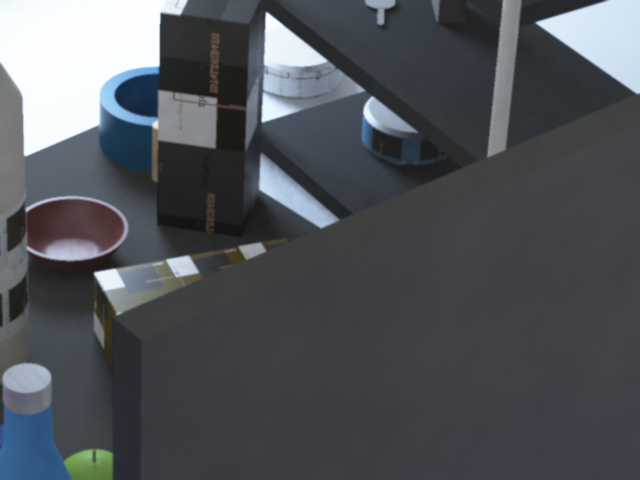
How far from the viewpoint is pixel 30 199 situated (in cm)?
210.1

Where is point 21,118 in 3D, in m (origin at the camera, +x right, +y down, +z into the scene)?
(-0.218, -0.089, 1.786)

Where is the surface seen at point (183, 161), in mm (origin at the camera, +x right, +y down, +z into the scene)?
(-114, -65, 2036)

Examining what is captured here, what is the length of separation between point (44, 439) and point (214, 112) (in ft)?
1.742

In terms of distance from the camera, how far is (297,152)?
2.151 metres

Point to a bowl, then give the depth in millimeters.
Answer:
(73,232), 2053 millimeters

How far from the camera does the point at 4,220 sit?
180.8 cm

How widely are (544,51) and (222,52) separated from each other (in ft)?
0.896

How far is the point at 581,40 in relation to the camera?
2379mm

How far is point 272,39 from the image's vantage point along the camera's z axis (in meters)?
2.281

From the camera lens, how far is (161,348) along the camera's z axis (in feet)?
3.217

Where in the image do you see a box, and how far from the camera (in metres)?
[210,113], 2.005 metres

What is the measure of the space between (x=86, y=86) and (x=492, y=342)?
118.5 cm

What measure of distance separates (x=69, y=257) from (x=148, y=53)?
353 millimetres

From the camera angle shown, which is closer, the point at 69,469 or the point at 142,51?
the point at 69,469

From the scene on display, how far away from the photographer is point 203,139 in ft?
6.627

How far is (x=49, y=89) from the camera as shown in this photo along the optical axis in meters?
2.255

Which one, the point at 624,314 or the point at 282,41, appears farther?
the point at 282,41

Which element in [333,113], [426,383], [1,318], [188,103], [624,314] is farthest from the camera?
[333,113]
